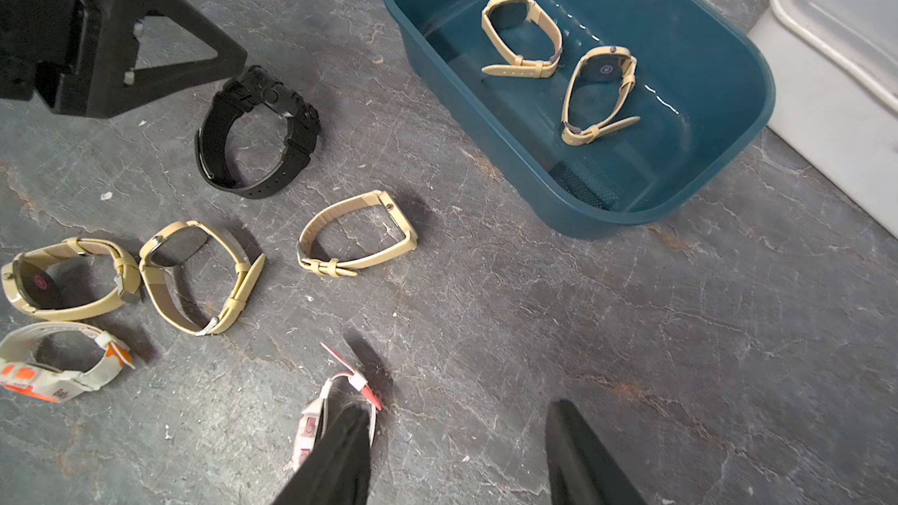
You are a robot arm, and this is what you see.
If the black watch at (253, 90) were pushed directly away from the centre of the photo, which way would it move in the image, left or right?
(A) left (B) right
(A) left

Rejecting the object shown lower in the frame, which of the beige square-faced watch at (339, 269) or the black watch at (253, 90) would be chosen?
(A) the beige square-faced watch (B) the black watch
(B) the black watch

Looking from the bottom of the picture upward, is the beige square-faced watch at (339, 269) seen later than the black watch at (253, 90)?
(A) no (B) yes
(A) no

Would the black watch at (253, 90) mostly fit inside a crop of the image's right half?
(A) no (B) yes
(A) no

